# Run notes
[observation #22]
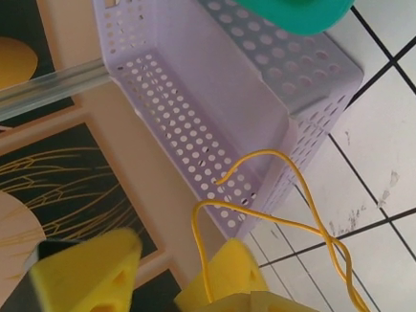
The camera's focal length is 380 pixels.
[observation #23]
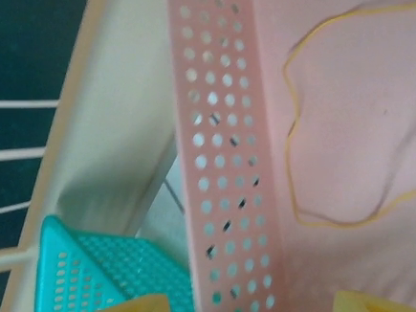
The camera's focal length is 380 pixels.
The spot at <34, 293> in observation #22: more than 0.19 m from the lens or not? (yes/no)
no
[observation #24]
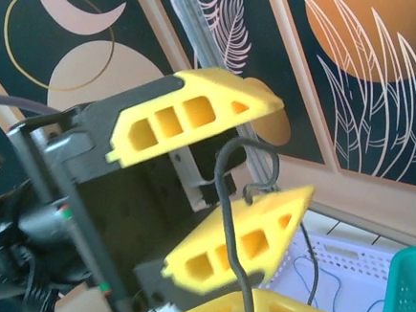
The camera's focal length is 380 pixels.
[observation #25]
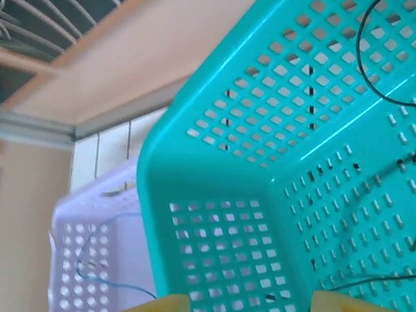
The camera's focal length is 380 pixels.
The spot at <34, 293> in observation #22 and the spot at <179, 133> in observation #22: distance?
Somewhere around 0.388 m.
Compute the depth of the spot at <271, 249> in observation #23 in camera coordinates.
The camera is 0.276 m from the spot at <271, 249> in observation #23.
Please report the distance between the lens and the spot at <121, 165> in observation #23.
It's roughly 0.425 m from the lens.
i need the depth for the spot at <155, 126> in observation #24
I'd estimate 0.138 m.
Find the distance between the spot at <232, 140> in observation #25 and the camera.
Roughly 0.277 m.
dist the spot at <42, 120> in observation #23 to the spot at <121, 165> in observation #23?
0.106 m
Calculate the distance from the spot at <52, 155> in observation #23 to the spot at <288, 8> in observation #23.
Straight line: 0.251 m.
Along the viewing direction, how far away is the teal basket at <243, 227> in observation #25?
About 0.282 m.
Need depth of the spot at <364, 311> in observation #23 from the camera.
0.073 m from the camera.
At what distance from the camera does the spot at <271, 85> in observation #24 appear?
Close to 0.786 m.
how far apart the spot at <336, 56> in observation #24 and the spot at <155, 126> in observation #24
About 0.538 m apart.
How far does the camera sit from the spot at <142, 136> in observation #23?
0.408 m from the camera.
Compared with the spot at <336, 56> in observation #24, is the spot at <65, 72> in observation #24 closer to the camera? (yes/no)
no
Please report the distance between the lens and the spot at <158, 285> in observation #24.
Roughly 0.153 m.
